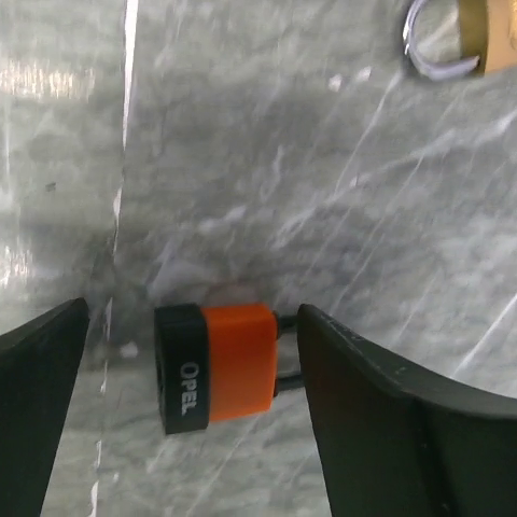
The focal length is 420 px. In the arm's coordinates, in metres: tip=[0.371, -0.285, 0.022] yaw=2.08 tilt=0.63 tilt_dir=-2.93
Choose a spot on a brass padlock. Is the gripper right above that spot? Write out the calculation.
Brass padlock: pixel (504, 32)
Spot straight below the gripper: (190, 311)
Gap right in the image ~ 0.101 m
Gap up in the image ~ 0.093 m
Image right, in the arm's axes = (cos(yaw), sin(yaw)) = (cos(2.08), sin(2.08)) = (-0.487, 0.873)
Image up, in the arm's axes = (-sin(yaw), cos(yaw)) = (-0.873, -0.487)
Move = gap right * image right + gap up * image up = 0.101 * (-0.487, 0.873) + 0.093 * (-0.873, -0.487) = (-0.130, 0.043) m
New position = tip + move = (0.371, -0.285) + (-0.130, 0.043) = (0.241, -0.242) m
Length of the move = sqrt((-0.130)**2 + 0.043**2) = 0.137 m
Lined up (within 0.02 m)? 0.137 >= 0.02, so no
